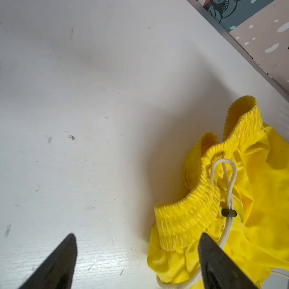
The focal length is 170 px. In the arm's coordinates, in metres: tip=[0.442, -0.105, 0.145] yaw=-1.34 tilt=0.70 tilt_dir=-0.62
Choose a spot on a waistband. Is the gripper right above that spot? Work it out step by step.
Waistband: at (190, 219)
Where the gripper would land: (77, 187)
Gap right in the image ≈ 0.097 m
Gap up in the image ≈ -0.027 m
Image right, in the arm's axes = (cos(yaw), sin(yaw)) = (cos(-1.34), sin(-1.34)) = (0.229, -0.973)
Image up, in the arm's axes = (-sin(yaw), cos(yaw)) = (0.973, 0.229)
Move = gap right × image right + gap up × image up = 0.097 × (0.229, -0.973) + (-0.027) × (0.973, 0.229) = (-0.004, -0.101) m
Target = tip + move = (0.442, -0.105) + (-0.004, -0.101) = (0.438, -0.206) m
Length of the move = √((-0.004)² + (-0.101)²) = 0.101 m
Lined up (within 0.02 m)? 0.101 ≥ 0.02, so no
